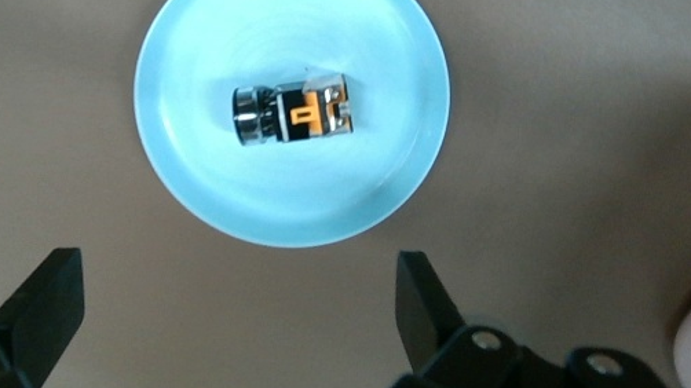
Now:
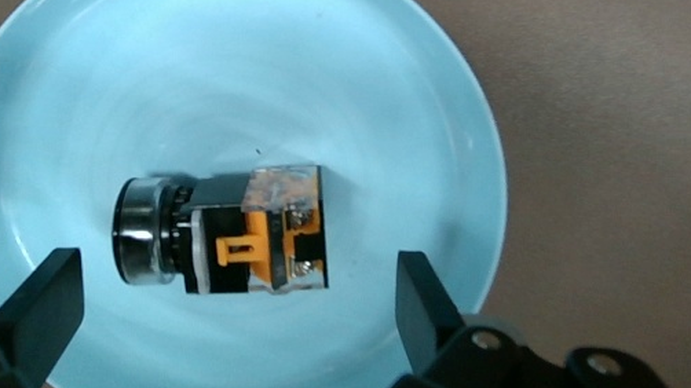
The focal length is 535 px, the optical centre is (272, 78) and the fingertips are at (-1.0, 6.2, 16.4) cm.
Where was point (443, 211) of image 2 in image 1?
[416, 93]
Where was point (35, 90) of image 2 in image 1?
[177, 44]
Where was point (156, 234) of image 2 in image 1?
[257, 114]
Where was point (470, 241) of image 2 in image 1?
[432, 106]
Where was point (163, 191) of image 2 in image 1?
[257, 92]
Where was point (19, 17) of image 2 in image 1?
[170, 4]
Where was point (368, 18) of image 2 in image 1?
out of view
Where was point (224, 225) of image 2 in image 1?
[294, 101]
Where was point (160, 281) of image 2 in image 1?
[261, 142]
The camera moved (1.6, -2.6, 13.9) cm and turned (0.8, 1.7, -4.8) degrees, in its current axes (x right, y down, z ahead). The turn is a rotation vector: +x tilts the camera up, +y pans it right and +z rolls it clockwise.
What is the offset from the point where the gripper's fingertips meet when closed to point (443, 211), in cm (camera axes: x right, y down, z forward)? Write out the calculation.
In image 1: (416, 93)
Lens distortion: small
With the camera's turn undone = (416, 93) rotated by (-0.8, -1.7, 4.8) degrees = (397, 112)
Parallax in y = 112 − 211 = -99 px
Pixels from centre = 112 − 78 = 34 px
Depth = (focal length × move down − pixels from centre × move ahead) ÷ parallax = (535 × (-2.6) − 34 × 13.9) ÷ (-99) = (-1391 − 472.6) ÷ (-99) = -1863.6 ÷ (-99) = 18.8 cm
Right of the camera = (x − centre x) × depth ÷ focal length = (443 − 272) × 18.8 ÷ 535 = 6.0 cm
Down from the camera = (y − centre y) × depth ÷ focal length = (211 − 78) × 18.8 ÷ 535 = 4.7 cm
Offset = (right, down, depth) − fingertips = (6.0, 4.7, 18.8) − (-1.0, 6.2, 16.4) = (7.0, -1.5, 2.4) cm
Would closing now pinch that exact spot? no
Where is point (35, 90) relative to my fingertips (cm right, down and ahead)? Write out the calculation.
In image 1: (177, 44)
Lens distortion: small
With the camera's turn undone = (177, 44) rotated by (-0.8, -1.7, 4.8) degrees = (164, 43)
Parallax in x = 164 − 35 = 129 px
Pixels from centre = 164 − 272 = -108 px
Depth = (focal length × move right − pixels from centre × move ahead) ÷ parallax = (535 × 1.6 − (-108) × 13.9) ÷ 129 = (856 − (-1501.2)) ÷ 129 = 2357.2 ÷ 129 = 18.3 cm
Right of the camera = (x − centre x) × depth ÷ focal length = (35 − 272) × 18.3 ÷ 535 = -8.1 cm
Down from the camera = (y − centre y) × depth ÷ focal length = (90 − 78) × 18.3 ÷ 535 = 0.4 cm
Offset = (right, down, depth) − fingertips = (-8.1, 0.4, 18.3) − (-1.0, 6.2, 16.4) = (-7.1, -5.8, 1.9) cm
Would closing now pinch that exact spot? no
